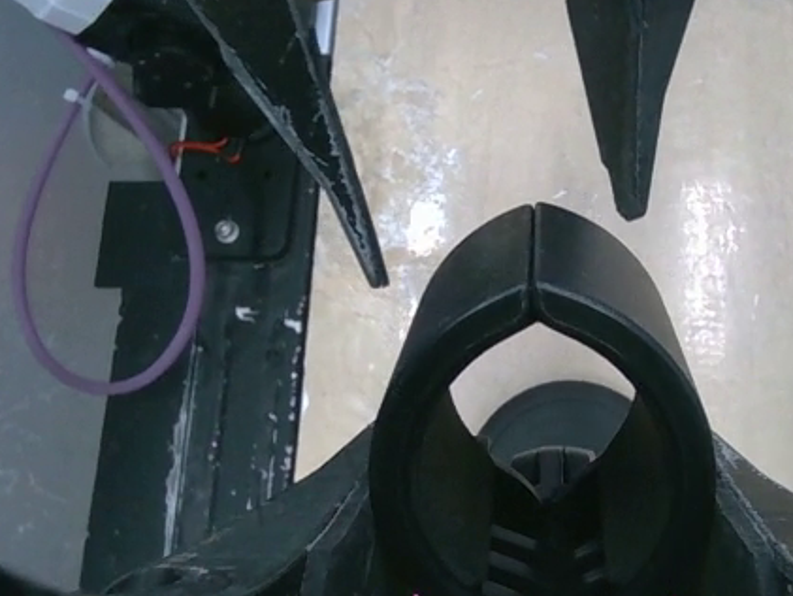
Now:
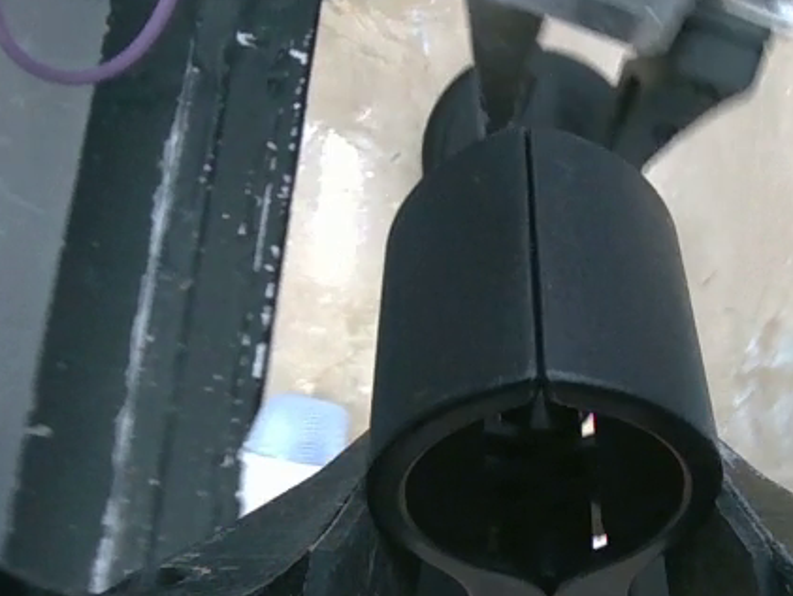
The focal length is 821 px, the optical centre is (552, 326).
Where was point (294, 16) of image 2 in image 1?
[287, 284]
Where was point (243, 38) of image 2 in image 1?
[242, 313]
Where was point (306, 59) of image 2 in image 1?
[300, 327]
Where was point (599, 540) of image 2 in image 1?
moved
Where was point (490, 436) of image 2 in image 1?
moved
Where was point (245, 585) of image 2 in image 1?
on the gripper
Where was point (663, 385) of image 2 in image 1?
on the gripper
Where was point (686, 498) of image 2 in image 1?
on the gripper
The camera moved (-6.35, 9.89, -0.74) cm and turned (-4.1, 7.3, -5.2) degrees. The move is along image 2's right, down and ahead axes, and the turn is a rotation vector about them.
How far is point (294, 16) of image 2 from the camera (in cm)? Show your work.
Match in image 1: (287, 284)
Lens distortion: small
With the camera's turn undone = (287, 284) rotated by (4.1, -7.3, 5.2) degrees = (171, 191)
Shift in y = 191 − 16 = 175 px
Pixels from centre = 191 − 326 = -135 px
Depth = (focal length × move down − pixels from centre × move ahead) / shift = (821 × 9.89 − (-135) × (-0.74)) / 175 = (8119.69 − 99.9) / 175 = 8019.79 / 175 = 45.8 cm
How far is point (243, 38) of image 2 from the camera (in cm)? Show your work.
Match in image 1: (242, 313)
Lens distortion: small
With the camera's turn undone = (242, 313) rotated by (4.1, -7.3, 5.2) degrees = (119, 217)
Shift in y = 217 − 38 = 179 px
Pixels from centre = 217 − 326 = -109 px
Depth = (focal length × move down − pixels from centre × move ahead) / shift = (821 × 9.89 − (-109) × (-0.74)) / 179 = (8119.69 − 80.66) / 179 = 8039.03 / 179 = 44.9 cm
